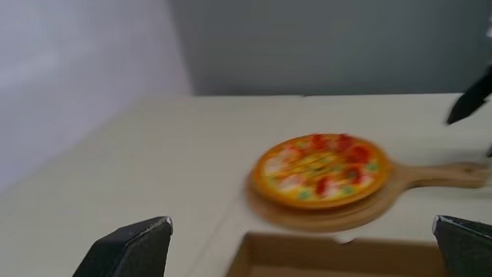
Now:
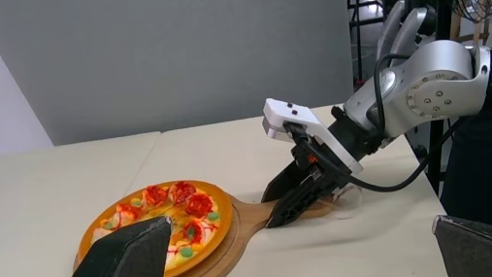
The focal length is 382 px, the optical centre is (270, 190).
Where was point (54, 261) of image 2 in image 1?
[227, 179]
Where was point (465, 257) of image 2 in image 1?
on the gripper
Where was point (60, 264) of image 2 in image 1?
[232, 182]
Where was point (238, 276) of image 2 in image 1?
[390, 218]
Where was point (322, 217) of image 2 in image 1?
[472, 187]
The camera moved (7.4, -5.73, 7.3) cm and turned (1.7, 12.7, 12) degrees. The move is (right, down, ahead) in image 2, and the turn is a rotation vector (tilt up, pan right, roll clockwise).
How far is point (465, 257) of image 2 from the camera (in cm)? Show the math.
Match in image 1: it moves with the camera, so can't triangulate
Depth ≈ 8.7 cm
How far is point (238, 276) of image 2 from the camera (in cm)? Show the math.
Match in image 1: (390, 218)
Lens distortion: small
Without the rotation = (390, 218) rotated by (-1.7, -12.7, -12) degrees = (307, 212)
Parallax in x = 307 − 238 = 69 px
Pixels from centre = 307 − 270 = 37 px
Depth = (focal length × move right − pixels from centre × move ahead) / parallax = (382 × 7.4 − 37 × 7.3) / 69 = (2826.8 − 270.1) / 69 = 2556.7 / 69 = 37.1 cm
